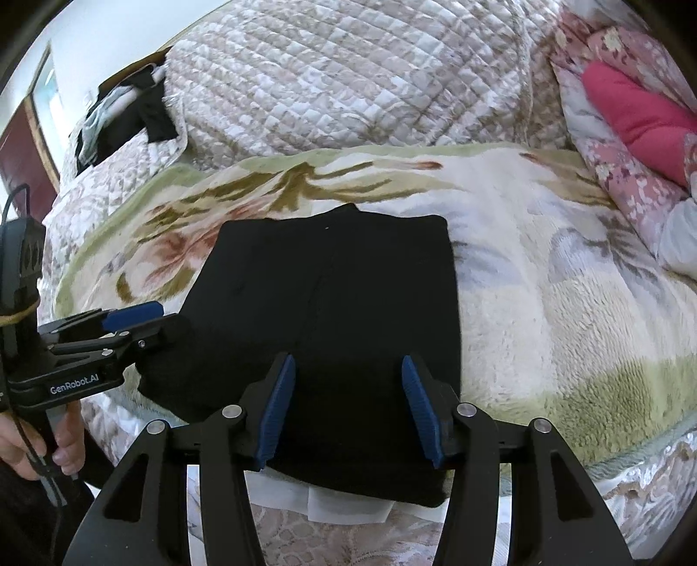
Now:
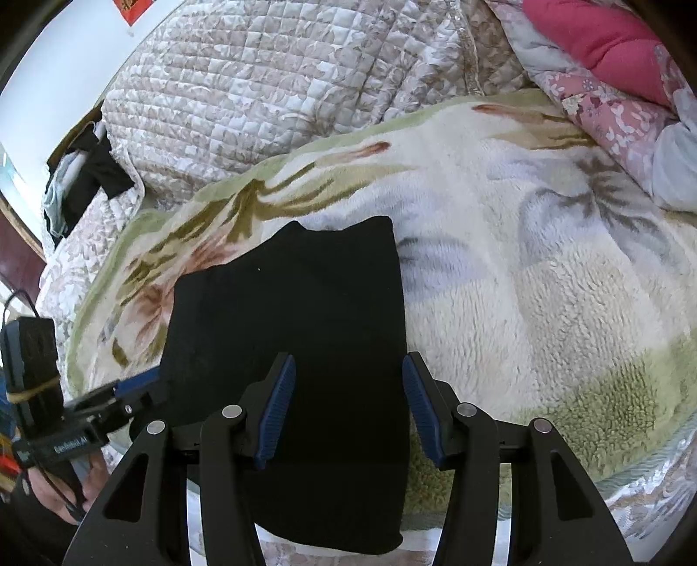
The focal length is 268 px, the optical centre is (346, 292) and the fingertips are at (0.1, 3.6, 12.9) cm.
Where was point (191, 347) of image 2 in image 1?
[223, 293]
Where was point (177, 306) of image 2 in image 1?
[219, 247]
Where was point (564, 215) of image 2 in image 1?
[587, 250]
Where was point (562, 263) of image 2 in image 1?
[583, 283]
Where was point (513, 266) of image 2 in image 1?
[542, 282]
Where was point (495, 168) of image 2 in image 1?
[535, 204]
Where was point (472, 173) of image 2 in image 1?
[514, 204]
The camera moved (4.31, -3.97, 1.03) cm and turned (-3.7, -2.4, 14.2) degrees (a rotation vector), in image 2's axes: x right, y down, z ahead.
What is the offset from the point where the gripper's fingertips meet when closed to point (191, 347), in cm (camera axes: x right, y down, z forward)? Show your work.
In image 1: (223, 293)
Lens distortion: too large to triangulate
Depth ≈ 18.2 cm
Right of the camera ≈ -12.1 cm
Down from the camera ≈ 4.4 cm
From the fingertips = (right, down, depth) − fingertips = (-12.1, 4.4, 18.2) − (0.1, 3.6, 12.9) = (-12.2, 0.8, 5.3) cm
Would the fingertips close on that exact spot? no
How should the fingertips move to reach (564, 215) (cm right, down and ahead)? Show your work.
In image 1: (587, 250)
Lens distortion: too large to triangulate
Depth ≈ 12.4 cm
Right of the camera ≈ 14.0 cm
Down from the camera ≈ -4.9 cm
From the fingertips = (right, down, depth) − fingertips = (14.0, -4.9, 12.4) − (0.1, 3.6, 12.9) = (13.9, -8.5, -0.5) cm
Would the fingertips close on that exact spot? no
